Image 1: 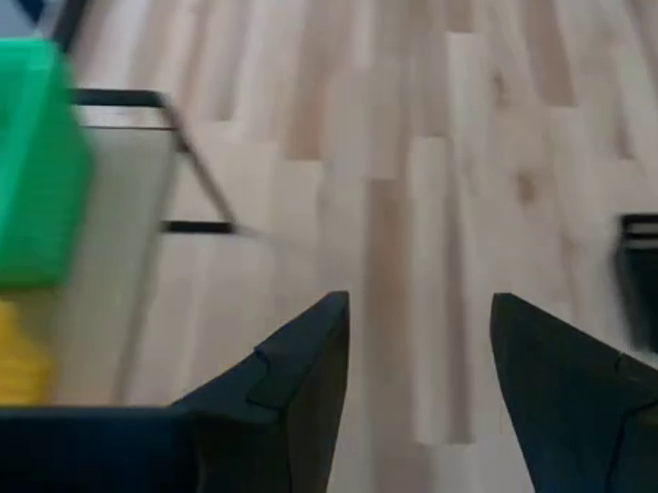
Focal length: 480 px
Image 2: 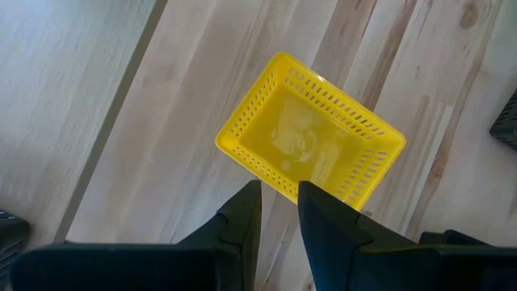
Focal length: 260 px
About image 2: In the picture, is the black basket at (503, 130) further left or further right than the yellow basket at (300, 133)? right
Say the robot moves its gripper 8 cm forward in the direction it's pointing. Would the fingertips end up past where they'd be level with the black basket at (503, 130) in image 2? nope
